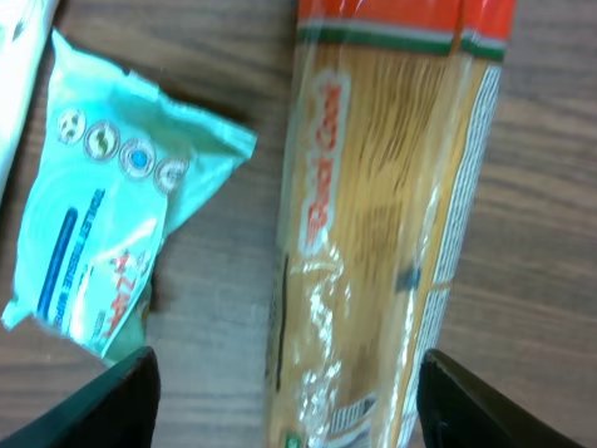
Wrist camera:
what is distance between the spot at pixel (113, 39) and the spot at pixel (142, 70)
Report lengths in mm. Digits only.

16

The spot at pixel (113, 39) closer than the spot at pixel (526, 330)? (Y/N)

Y

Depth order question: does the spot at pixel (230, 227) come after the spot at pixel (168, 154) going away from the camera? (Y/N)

Y

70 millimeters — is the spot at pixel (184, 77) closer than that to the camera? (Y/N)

N

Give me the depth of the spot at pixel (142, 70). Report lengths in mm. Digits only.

160

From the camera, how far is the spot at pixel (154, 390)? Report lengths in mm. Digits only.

92

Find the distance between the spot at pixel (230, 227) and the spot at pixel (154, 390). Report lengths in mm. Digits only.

98

